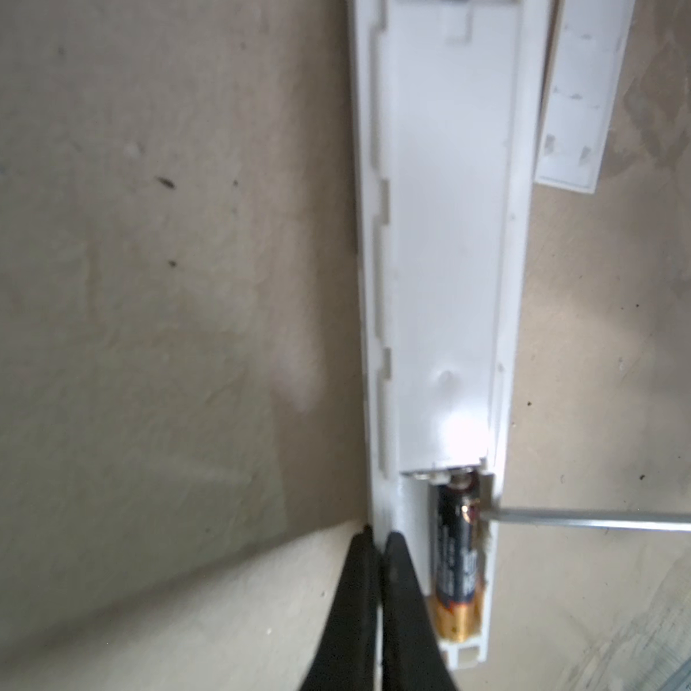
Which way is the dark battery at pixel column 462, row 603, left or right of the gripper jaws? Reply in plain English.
The dark battery at pixel column 462, row 603 is positioned to the gripper's right.
